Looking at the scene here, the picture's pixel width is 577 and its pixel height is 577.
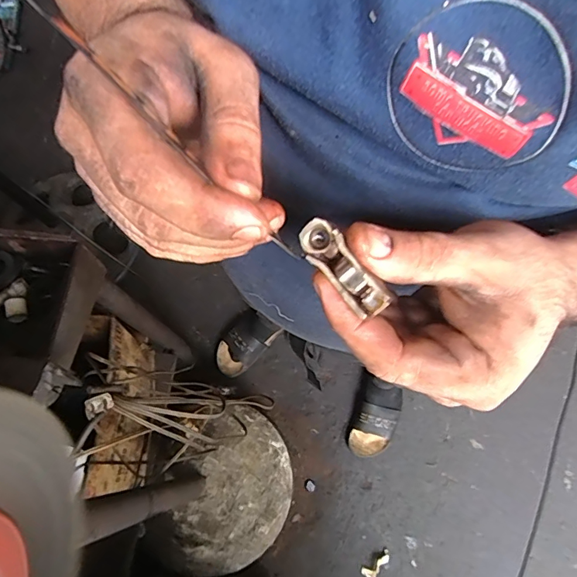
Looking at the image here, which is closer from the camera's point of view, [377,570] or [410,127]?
[410,127]

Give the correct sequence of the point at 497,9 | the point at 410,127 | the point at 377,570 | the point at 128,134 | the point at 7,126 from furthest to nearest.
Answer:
the point at 7,126 > the point at 377,570 > the point at 410,127 > the point at 497,9 > the point at 128,134

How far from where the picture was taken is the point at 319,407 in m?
1.33

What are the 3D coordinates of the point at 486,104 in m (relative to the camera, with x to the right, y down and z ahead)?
(0.081, -0.075, 0.181)

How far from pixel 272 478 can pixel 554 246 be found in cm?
96.9

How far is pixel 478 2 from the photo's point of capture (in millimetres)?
166

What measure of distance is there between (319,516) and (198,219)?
1263 mm

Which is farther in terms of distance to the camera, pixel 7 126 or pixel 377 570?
pixel 7 126

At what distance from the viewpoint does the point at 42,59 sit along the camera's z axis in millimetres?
1820

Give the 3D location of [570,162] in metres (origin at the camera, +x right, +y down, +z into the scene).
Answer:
(0.120, -0.053, 0.188)

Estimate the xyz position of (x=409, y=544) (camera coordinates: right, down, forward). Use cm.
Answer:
(32.9, 69.6, 120.3)

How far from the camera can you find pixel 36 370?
25.0cm

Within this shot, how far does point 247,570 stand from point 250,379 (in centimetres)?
50.0

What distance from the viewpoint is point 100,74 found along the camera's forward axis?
13.7 centimetres

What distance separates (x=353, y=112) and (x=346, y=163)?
0.092ft

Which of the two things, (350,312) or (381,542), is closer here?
(350,312)

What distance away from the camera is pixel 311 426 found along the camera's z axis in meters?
1.31

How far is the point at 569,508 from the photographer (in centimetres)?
128.1

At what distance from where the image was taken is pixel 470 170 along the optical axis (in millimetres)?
211

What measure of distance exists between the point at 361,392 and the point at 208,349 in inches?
18.97

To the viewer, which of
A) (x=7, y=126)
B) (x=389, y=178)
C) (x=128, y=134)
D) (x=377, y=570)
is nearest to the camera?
(x=128, y=134)

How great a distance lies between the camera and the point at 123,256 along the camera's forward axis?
145.4 cm

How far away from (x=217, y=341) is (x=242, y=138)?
1.26 metres
